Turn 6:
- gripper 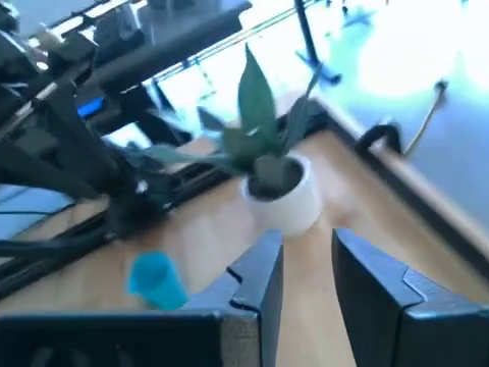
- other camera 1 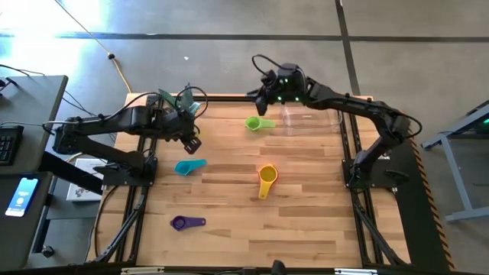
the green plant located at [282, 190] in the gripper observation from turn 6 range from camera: 17 inches
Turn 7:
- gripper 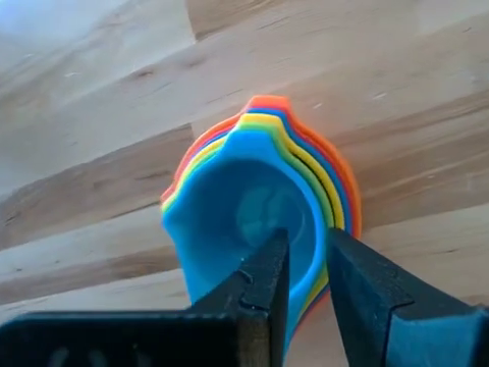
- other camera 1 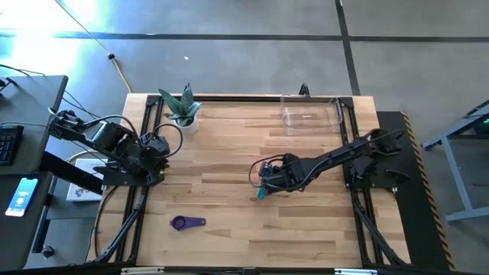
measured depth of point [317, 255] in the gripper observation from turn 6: 17 inches
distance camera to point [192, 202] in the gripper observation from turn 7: 6 inches
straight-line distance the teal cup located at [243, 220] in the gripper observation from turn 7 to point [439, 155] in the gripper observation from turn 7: 4 inches
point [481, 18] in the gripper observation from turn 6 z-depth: 86 inches
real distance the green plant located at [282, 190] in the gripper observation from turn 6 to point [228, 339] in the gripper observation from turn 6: 15 inches
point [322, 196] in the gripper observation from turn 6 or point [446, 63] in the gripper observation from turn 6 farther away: Point [446, 63] in the gripper observation from turn 6
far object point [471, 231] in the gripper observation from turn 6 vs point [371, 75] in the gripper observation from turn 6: Point [371, 75] in the gripper observation from turn 6
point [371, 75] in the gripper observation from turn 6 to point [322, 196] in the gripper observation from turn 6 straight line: 81 inches
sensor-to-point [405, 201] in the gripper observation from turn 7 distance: 6 inches
